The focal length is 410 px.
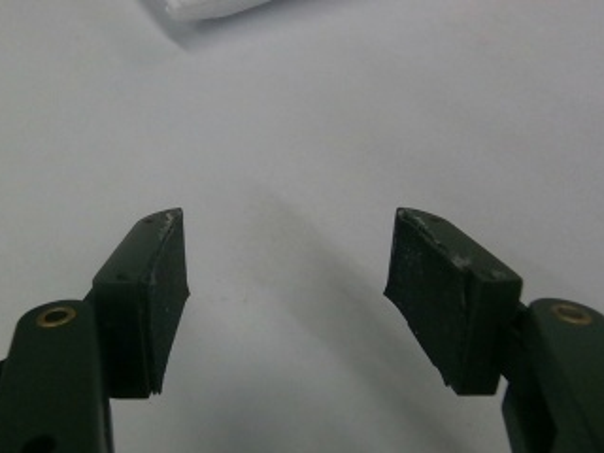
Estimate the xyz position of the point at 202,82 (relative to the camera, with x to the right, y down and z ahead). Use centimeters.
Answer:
(-4.5, -6.5, 18.1)

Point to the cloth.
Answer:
(202,8)

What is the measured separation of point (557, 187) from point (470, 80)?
0.176 feet

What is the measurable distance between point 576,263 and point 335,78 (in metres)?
0.110

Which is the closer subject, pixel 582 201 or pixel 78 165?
pixel 582 201

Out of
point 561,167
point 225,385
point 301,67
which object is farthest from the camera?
point 301,67

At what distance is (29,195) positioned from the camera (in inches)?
6.45

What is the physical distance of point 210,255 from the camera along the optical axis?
146 millimetres

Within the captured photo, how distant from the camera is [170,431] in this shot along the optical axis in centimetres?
12.3

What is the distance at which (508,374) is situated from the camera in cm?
7.3

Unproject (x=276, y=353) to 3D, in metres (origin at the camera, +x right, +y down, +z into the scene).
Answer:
(-0.008, 0.040, 0.130)

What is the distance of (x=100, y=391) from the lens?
0.053 m

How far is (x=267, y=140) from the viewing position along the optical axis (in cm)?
16.4

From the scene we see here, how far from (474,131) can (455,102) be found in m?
0.015

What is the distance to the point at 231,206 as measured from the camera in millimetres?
153

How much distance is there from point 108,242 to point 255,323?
66 mm

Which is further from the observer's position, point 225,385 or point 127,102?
point 127,102

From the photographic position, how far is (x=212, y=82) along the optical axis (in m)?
0.180
